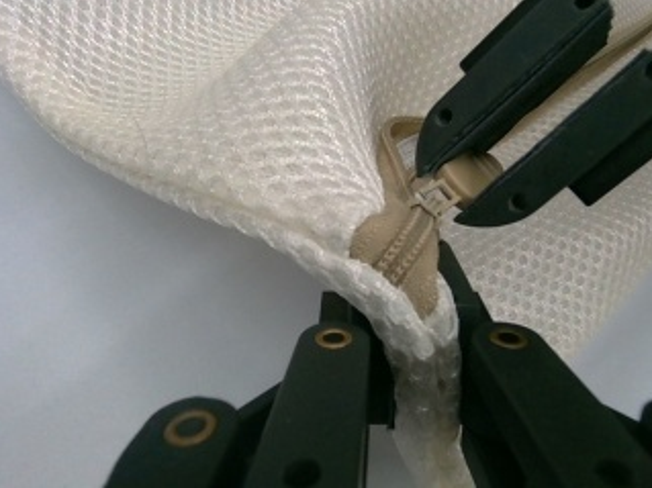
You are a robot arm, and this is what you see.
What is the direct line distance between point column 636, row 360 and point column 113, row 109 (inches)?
approximately 6.8 inches
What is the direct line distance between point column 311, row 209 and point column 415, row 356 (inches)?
approximately 1.2 inches
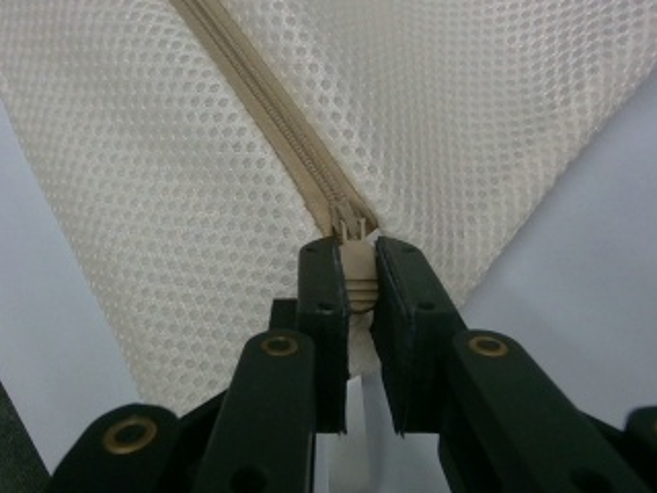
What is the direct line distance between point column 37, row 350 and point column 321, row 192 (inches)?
approximately 4.5 inches
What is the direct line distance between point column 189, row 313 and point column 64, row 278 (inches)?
approximately 3.0 inches
